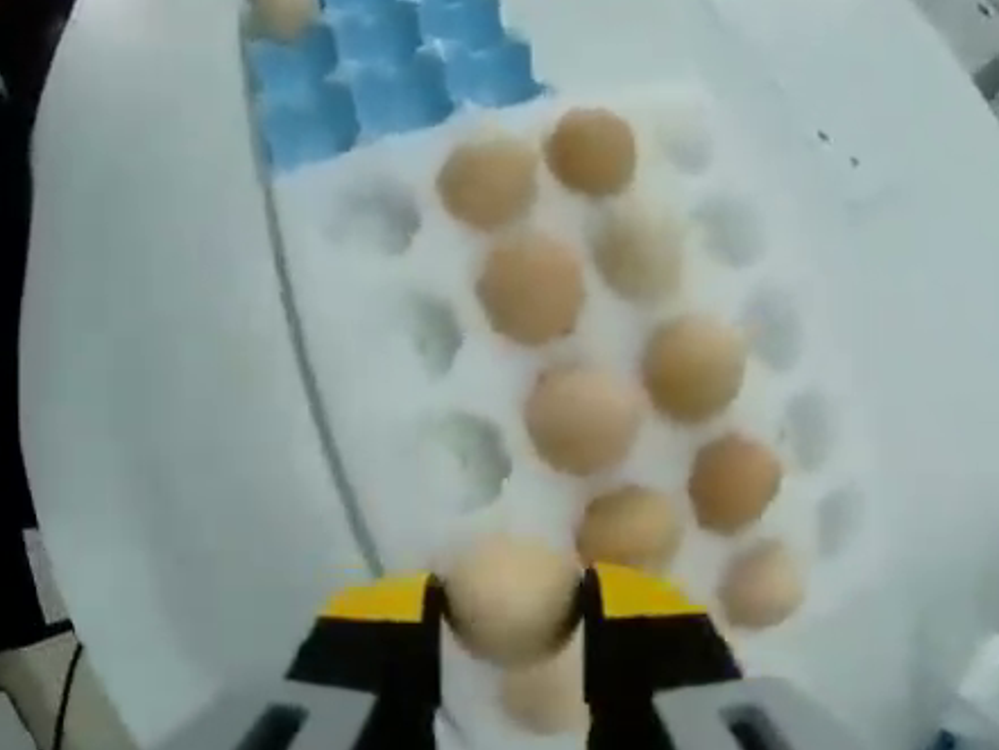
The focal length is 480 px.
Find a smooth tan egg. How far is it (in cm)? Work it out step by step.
Pixel: (585, 413)
Edge pixels: (526, 421), (639, 421)
Apparent size = 639 - 526 = 113 px
Real size ≈ 4.2 cm
Depth = focal length × real size / apparent size = 480 × 4.2 / 113 = 17.8 cm
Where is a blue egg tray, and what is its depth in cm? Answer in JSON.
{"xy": [408, 44], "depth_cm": 21.2}
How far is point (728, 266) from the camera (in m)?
0.203
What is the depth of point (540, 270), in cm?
17.7
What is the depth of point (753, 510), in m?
0.165
